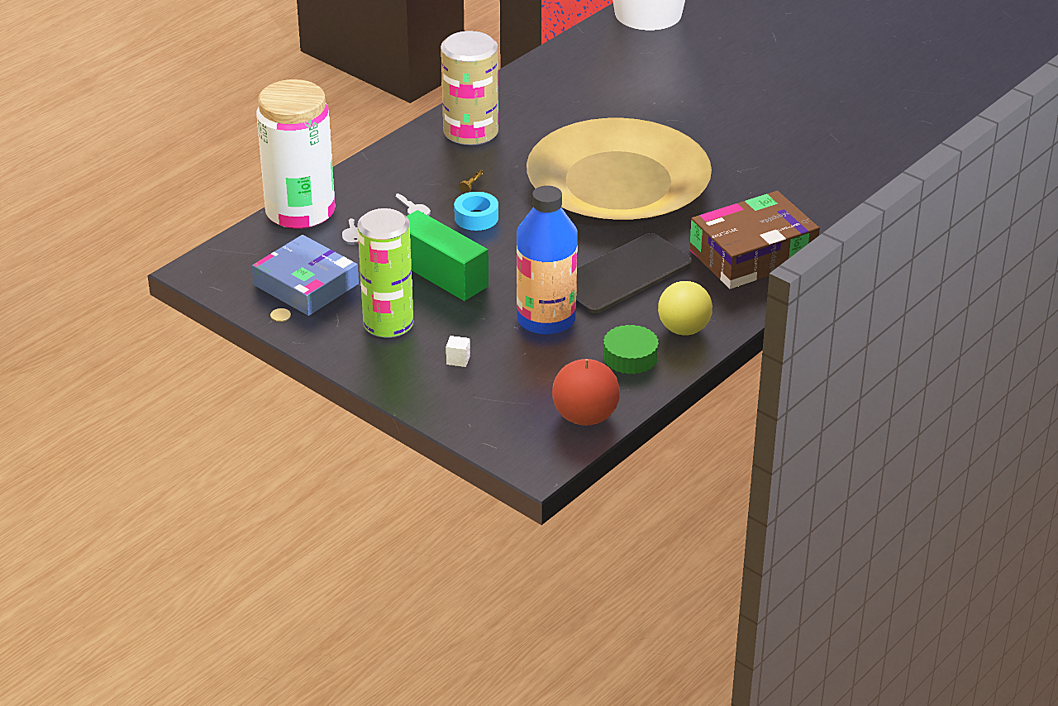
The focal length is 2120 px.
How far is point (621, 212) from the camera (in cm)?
239.3
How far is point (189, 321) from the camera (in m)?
3.712
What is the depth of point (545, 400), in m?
2.147
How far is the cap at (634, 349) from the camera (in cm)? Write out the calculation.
Actual span ≈ 5.5 cm
Opposite edges: (603, 349), (657, 349)
Apparent span = 657 - 603 = 54 px
Depth = focal length * actual span / apparent span = 2120 * 5.5 / 54 = 215.9 cm
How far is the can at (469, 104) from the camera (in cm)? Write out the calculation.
Actual span ≈ 13.3 cm
Opposite edges: (468, 31), (471, 144)
Apparent span = sqrt((471 - 468)^2 + (144 - 31)^2) = 113 px
Depth = focal length * actual span / apparent span = 2120 * 13.3 / 113 = 249.5 cm
